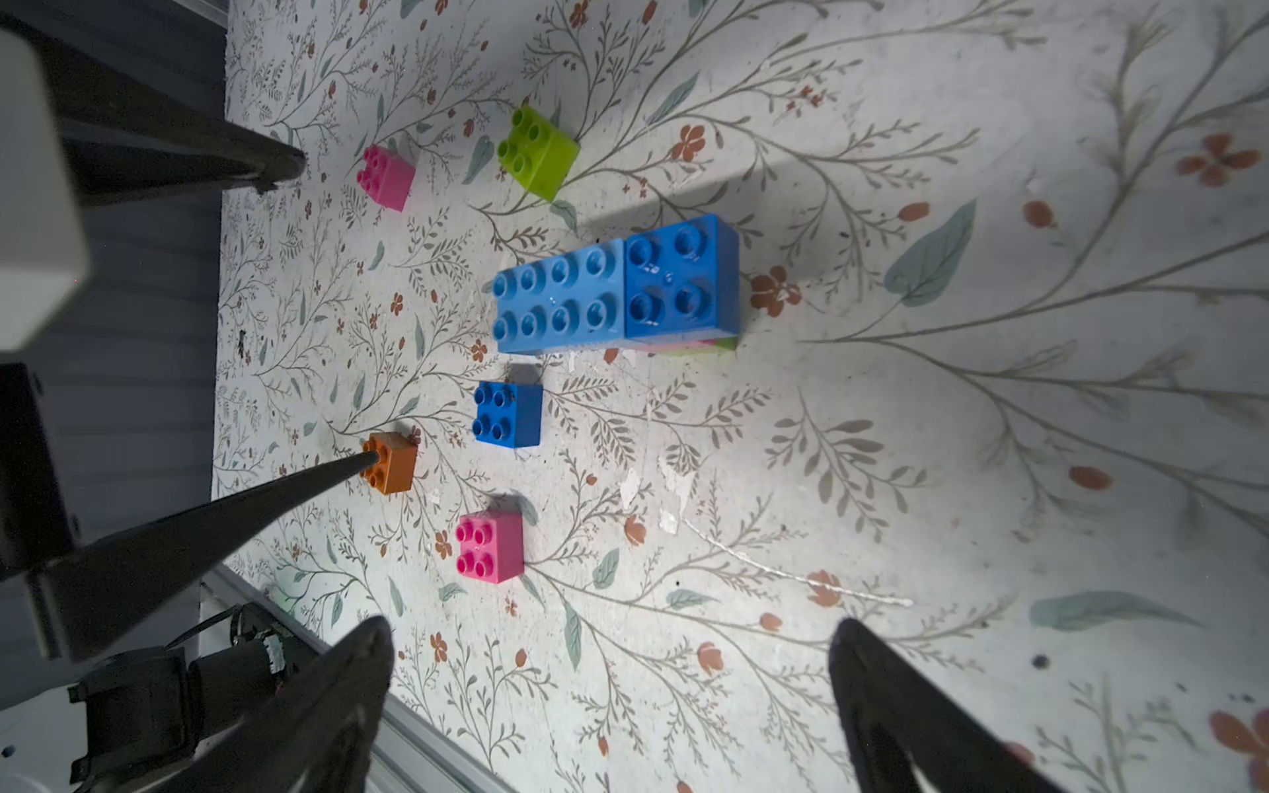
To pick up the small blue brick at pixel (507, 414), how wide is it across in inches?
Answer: Approx. 1.4in
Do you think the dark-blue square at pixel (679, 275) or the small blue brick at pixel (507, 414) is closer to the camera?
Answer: The dark-blue square
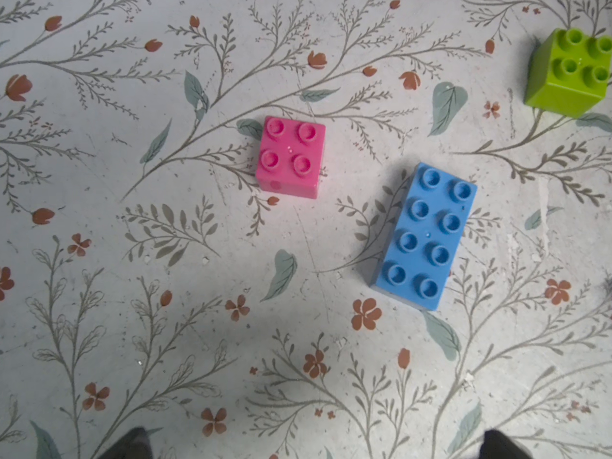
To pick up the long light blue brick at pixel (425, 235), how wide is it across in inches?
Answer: Approx. 1.2in
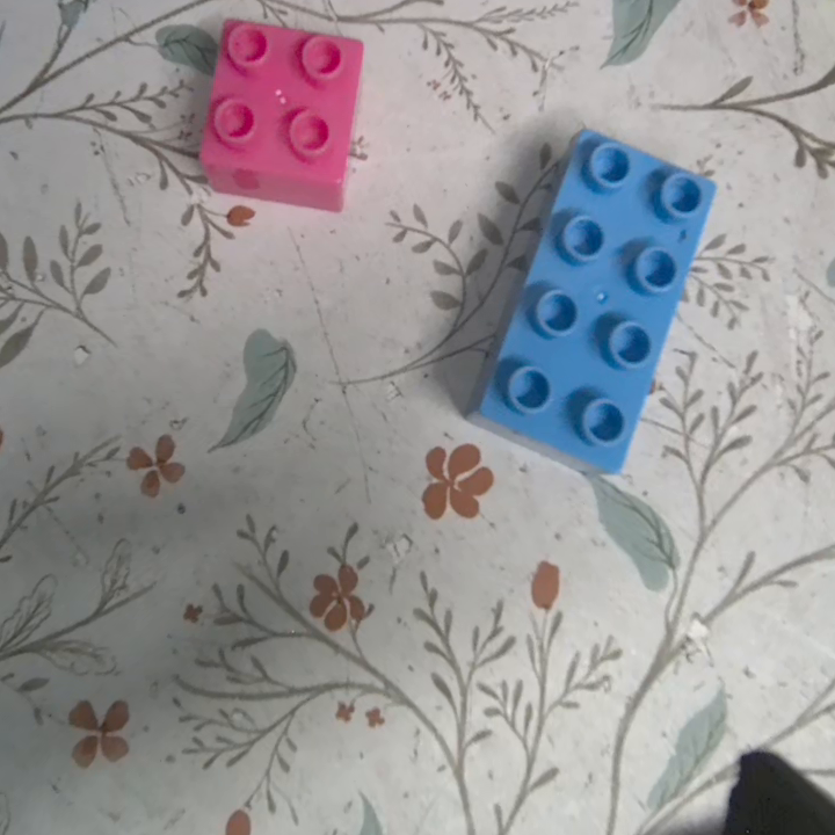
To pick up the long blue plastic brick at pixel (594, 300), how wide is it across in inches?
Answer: Approx. 1.2in
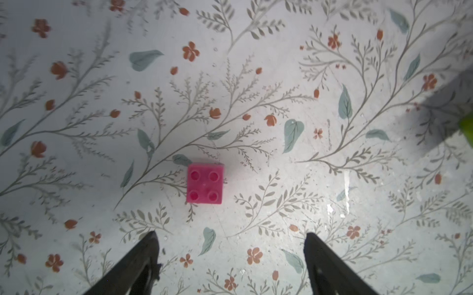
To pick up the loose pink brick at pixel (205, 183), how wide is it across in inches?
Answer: Approx. 1.3in
